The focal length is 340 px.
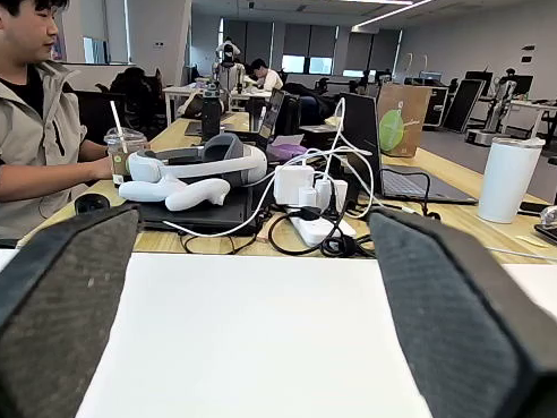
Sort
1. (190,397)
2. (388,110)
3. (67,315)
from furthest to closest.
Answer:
(388,110)
(190,397)
(67,315)

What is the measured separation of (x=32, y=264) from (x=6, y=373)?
0.018 metres

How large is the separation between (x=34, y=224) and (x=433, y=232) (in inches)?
40.28

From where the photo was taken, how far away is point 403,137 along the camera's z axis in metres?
1.403

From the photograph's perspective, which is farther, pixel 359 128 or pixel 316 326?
pixel 359 128

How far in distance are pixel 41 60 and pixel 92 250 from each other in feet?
3.372

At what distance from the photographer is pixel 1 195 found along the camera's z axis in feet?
2.449

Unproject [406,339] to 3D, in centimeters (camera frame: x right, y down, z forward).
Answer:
(2.9, 2.9, 7.9)

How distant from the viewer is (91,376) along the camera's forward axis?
2.79 inches

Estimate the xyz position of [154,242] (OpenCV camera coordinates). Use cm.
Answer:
(-22.4, 6.1, 60.5)

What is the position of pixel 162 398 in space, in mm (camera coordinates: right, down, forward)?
(-108, 176, 315)

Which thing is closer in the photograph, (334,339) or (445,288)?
(445,288)

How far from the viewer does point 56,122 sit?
0.904 meters

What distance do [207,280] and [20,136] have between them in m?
0.688

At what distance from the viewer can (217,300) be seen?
460mm

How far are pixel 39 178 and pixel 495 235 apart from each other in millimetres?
1025

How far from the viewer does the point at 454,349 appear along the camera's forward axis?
0.206 feet

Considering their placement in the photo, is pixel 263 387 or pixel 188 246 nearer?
pixel 263 387

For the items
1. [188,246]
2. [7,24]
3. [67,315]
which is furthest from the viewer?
[7,24]

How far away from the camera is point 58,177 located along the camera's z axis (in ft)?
2.707

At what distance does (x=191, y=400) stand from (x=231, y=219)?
0.382 metres

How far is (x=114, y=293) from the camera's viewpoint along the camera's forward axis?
82mm

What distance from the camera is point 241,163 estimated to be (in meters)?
0.752
